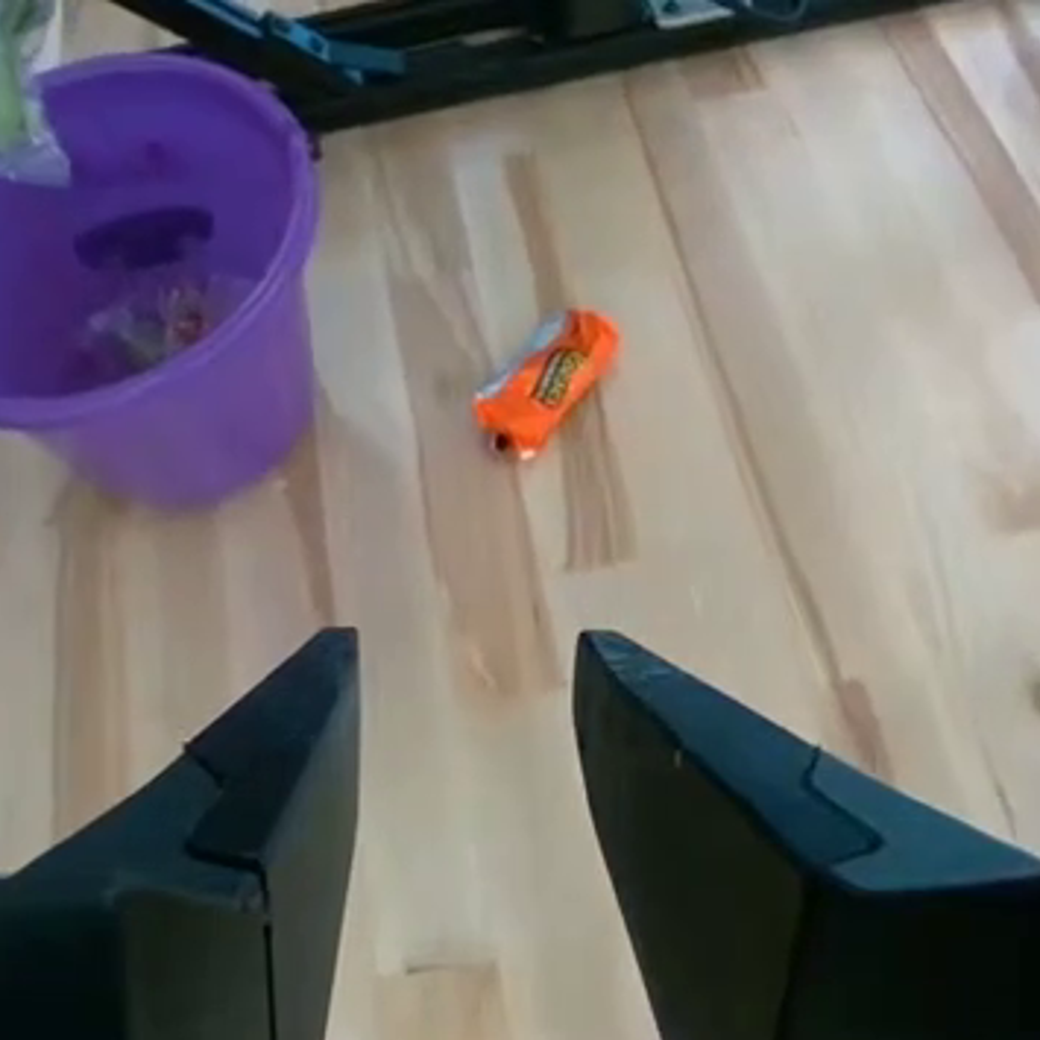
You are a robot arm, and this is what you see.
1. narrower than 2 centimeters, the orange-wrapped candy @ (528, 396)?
no
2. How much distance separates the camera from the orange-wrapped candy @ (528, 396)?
It's about 41.7 centimeters away.
